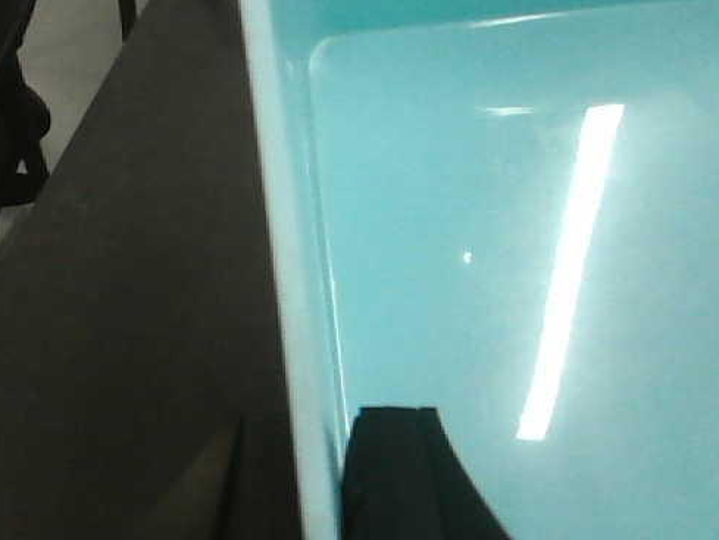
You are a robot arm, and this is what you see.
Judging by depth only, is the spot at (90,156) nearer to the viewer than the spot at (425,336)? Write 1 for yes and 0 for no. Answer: 0
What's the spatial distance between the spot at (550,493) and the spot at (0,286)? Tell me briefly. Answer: About 509 mm apart.
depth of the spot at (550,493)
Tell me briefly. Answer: Approximately 193 mm.
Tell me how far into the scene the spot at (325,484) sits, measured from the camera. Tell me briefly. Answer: It's roughly 87 mm from the lens.
